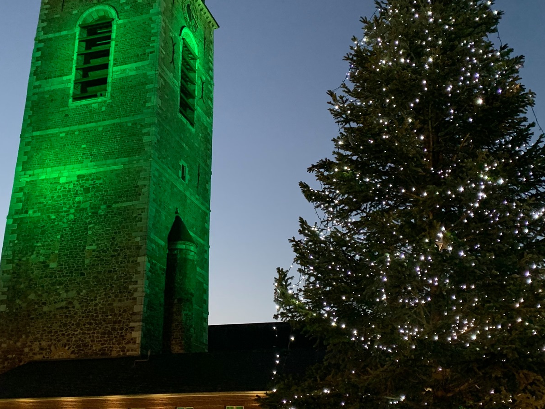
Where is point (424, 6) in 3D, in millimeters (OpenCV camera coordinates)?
(2741, -3598, 12747)

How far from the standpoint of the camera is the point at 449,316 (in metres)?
10.0

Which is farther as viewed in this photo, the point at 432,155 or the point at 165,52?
the point at 165,52

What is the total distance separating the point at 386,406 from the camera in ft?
34.0

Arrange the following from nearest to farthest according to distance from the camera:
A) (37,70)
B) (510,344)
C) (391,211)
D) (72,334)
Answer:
(510,344) → (391,211) → (72,334) → (37,70)

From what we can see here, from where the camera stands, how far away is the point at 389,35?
41.6 ft

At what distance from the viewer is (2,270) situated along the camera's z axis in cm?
2796

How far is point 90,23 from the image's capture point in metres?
31.4

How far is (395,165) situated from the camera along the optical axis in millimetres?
12314

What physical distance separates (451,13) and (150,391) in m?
14.5

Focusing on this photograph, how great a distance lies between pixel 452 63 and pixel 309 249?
4.10 meters

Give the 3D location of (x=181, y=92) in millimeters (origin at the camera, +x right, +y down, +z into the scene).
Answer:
(-4245, -5232, 32249)

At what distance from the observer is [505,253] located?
1077 cm

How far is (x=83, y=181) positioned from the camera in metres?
28.2

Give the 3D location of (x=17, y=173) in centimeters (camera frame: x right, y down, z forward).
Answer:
(-1084, -132, 2917)

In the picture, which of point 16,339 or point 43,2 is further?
point 43,2

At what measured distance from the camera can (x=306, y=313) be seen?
10944mm

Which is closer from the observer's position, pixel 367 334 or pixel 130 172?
pixel 367 334

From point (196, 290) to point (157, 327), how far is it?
383 centimetres

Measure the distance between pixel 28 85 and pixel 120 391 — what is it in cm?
1567

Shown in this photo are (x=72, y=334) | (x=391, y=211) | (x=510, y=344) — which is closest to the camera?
(x=510, y=344)

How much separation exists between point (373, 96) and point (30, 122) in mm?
21351

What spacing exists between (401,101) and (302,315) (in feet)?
13.4
